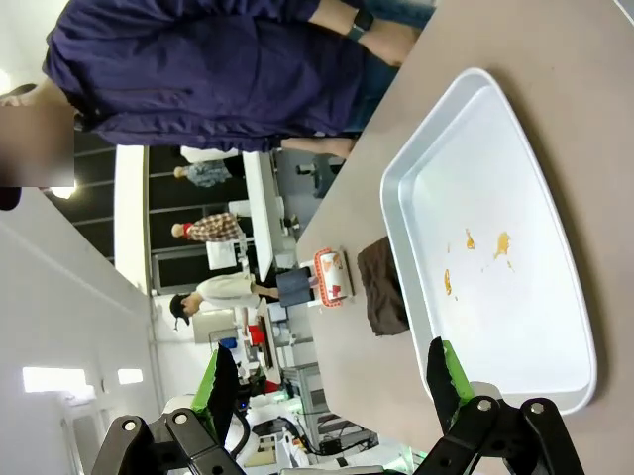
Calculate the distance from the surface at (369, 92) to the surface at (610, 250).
60.0 cm
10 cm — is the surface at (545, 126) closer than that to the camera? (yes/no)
no
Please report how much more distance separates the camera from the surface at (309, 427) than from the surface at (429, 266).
173.0 cm
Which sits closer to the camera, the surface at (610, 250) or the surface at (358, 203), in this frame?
the surface at (610, 250)
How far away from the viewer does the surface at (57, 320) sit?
229.3 cm
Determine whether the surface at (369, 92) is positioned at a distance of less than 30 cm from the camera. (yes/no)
no
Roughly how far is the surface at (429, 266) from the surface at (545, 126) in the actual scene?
27.0 cm
